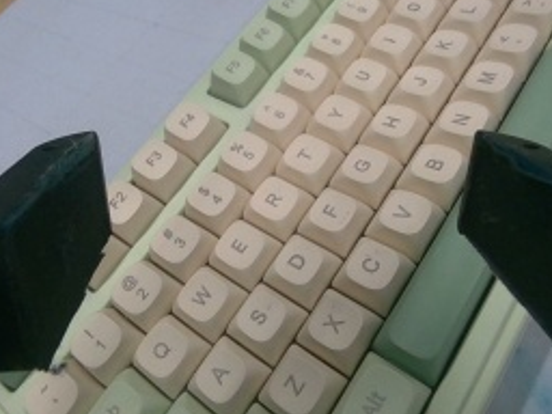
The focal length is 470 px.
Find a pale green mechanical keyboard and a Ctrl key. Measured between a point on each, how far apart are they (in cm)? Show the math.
Pale green mechanical keyboard: at (296, 320), depth ≈ 13.2 cm
Ctrl key: at (382, 399), depth ≈ 11.3 cm
Offset across the image ≈ 2.4 cm
Depth offset = 13.2 - 11.3 = 1.9 cm
Distance = sqrt(offset across the image^2 + depth offset^2) = sqrt(2.4^2 + 1.9^2) = 3.1 cm
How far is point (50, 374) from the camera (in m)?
0.137
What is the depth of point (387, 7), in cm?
18.2
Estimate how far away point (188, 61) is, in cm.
25.2
